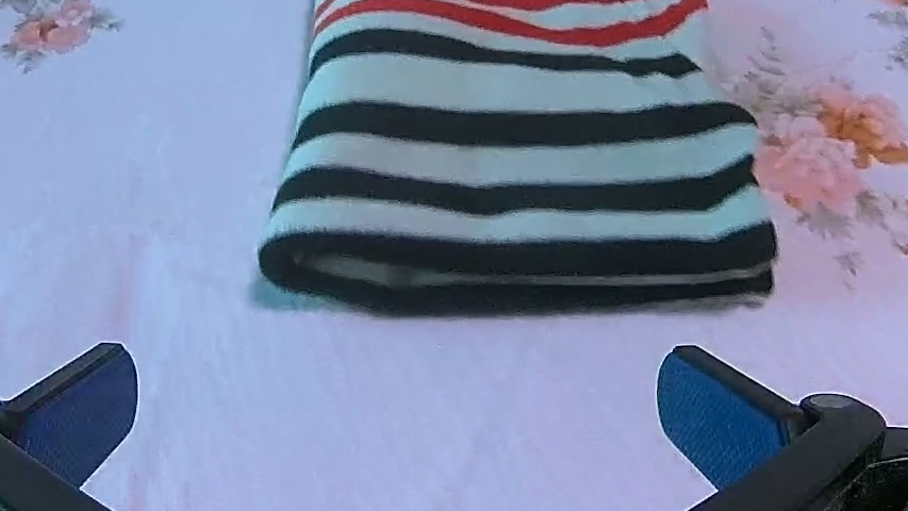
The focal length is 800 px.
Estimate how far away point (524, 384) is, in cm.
31.7
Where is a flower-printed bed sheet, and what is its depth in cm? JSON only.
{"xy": [18, 147], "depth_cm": 42.9}
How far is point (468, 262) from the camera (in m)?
0.31
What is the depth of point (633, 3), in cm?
40.9
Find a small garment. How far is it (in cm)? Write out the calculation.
Position in the image: (515, 132)
Edge pixels: (300, 101), (753, 154)
Size in the image = √((753 − 300)² + (154 − 101)²) = 456 px
Actual size ≈ 20.3 cm
Depth = focal length × actual size ÷ size in the image = 800 × 20.3 ÷ 456 = 35.6 cm
